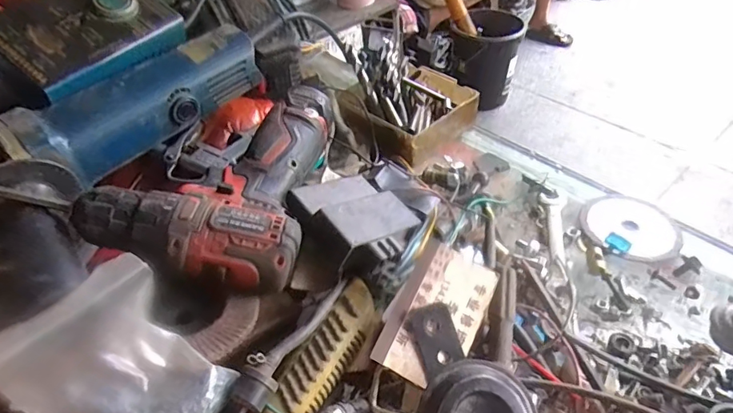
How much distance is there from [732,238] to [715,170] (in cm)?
36.7

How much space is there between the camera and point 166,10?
476 millimetres

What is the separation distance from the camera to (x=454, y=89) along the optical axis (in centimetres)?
53.5

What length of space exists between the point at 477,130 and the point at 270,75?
22.2cm

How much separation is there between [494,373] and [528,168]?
0.237 metres

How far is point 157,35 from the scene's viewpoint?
17.78 inches

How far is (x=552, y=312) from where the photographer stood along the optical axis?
14.14 inches

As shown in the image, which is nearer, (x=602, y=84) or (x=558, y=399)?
(x=558, y=399)

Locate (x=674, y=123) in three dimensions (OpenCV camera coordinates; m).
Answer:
(1.332, -0.359, 2.203)

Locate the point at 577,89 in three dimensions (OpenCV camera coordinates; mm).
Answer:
(1004, -558, 2423)

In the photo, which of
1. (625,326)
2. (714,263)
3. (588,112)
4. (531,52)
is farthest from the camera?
(531,52)

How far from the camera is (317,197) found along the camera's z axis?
365mm

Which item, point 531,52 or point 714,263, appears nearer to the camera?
point 714,263

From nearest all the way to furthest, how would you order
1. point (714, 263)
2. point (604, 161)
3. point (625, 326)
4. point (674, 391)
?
1. point (674, 391)
2. point (625, 326)
3. point (714, 263)
4. point (604, 161)

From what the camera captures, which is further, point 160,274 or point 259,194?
point 259,194

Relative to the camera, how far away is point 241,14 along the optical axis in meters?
0.513

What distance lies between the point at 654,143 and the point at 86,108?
2.210m

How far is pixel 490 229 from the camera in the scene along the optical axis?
40.4 centimetres

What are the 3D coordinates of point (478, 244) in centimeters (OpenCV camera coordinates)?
(9.1, 3.1, 41.4)

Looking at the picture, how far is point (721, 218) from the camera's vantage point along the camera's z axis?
1.803 meters

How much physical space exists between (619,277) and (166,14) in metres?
0.452

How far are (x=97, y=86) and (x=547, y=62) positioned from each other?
8.449ft

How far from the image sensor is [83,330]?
0.274 meters
